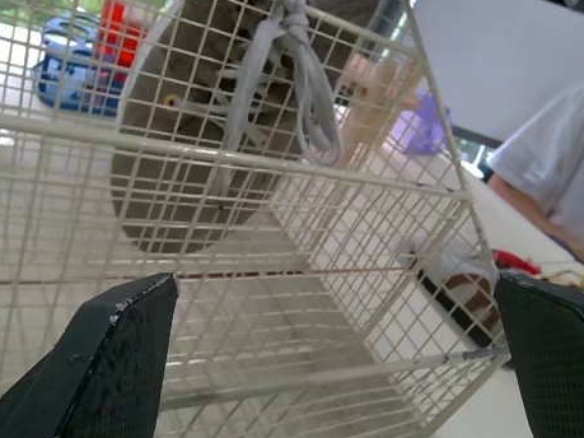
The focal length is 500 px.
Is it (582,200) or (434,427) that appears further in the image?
(582,200)

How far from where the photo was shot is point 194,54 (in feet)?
0.747

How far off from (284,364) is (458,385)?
94 mm

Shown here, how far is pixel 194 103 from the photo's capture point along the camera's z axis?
0.774ft

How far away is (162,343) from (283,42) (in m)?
0.151

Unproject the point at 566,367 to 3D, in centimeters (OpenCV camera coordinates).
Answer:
(4.1, 2.2, 7.4)

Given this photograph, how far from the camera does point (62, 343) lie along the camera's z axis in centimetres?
6.7

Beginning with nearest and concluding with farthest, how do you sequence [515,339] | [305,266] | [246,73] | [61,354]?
[61,354], [515,339], [246,73], [305,266]

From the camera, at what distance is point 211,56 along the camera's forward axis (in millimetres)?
231

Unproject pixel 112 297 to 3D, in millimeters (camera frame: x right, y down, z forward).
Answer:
(-28, 12, 79)

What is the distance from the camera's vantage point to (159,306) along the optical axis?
0.090 meters

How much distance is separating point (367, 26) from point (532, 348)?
0.193 m

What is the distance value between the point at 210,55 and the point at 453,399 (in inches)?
7.78

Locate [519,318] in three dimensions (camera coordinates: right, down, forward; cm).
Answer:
(4.2, 1.8, 9.1)

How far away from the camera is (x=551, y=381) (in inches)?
3.07

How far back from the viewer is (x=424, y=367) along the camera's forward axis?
20.2 centimetres

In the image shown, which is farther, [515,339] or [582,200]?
[582,200]

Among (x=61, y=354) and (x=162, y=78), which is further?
(x=162, y=78)

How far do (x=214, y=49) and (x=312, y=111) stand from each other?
0.185ft

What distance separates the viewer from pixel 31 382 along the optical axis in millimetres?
62

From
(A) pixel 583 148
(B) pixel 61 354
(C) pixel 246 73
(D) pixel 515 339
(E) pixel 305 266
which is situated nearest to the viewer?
(B) pixel 61 354

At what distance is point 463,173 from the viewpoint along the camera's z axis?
22.7 centimetres
